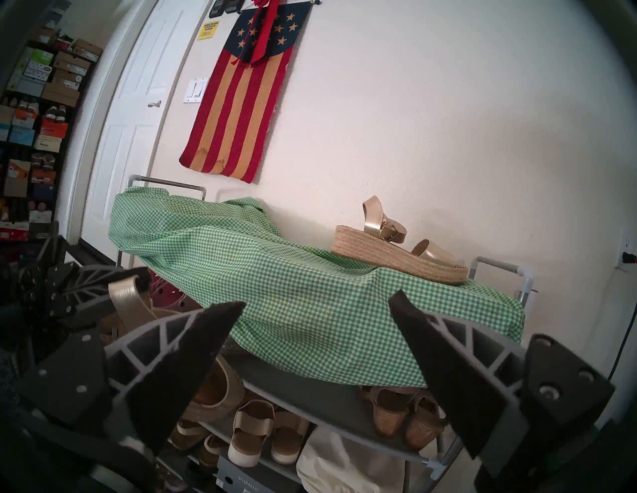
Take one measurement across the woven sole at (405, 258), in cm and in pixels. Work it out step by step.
Actual size ≈ 24.8 cm
Edges: (333, 238), (467, 275)
Size in pixels = √((467 - 333)² + (275 - 238)²) = 139 px
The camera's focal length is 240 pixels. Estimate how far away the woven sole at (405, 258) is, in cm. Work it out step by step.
Depth = focal length × actual size / size in pixels = 240 × 24.8 / 139 = 42.8 cm
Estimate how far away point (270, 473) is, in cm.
44.4
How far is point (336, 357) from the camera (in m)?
0.320
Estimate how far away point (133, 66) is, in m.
1.254
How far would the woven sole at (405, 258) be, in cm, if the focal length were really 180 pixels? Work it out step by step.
Depth = focal length × actual size / size in pixels = 180 × 24.8 / 139 = 32.1 cm
